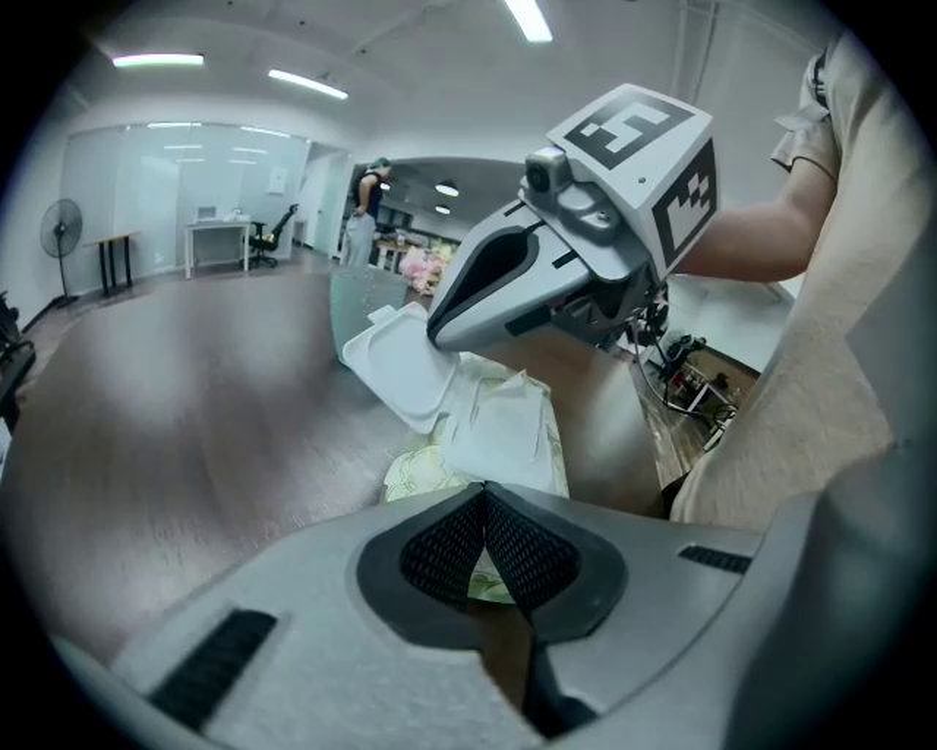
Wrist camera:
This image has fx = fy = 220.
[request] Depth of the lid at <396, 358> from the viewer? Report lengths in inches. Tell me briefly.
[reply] 4.7 in.
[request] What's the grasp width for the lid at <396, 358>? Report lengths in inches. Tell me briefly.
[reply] Something like 2.3 in.
